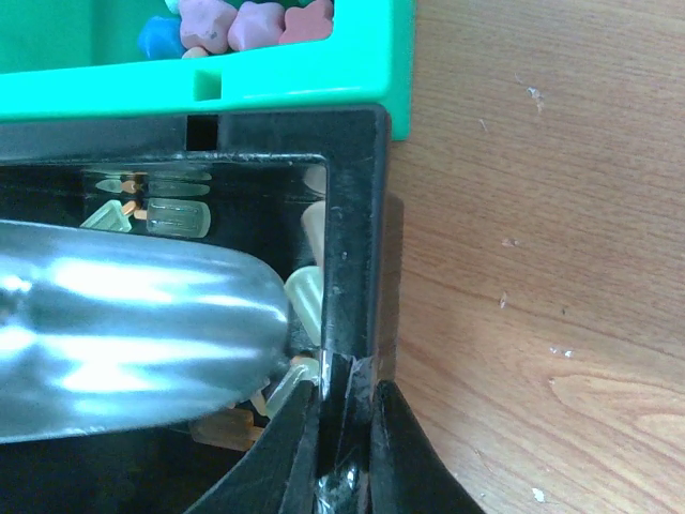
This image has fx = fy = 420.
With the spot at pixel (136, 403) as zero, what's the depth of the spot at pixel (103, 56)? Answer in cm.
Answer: 5.3 cm.
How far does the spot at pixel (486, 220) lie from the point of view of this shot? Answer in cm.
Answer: 13.9 cm.
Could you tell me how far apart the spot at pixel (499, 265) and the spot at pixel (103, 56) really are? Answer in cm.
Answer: 18.5 cm.
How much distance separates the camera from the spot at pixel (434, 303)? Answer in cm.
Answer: 14.5 cm.
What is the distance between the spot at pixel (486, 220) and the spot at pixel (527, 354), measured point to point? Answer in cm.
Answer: 4.6 cm.
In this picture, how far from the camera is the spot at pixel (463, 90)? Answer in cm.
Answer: 14.0 cm.
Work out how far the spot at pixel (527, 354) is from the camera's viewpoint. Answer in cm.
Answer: 13.6 cm.
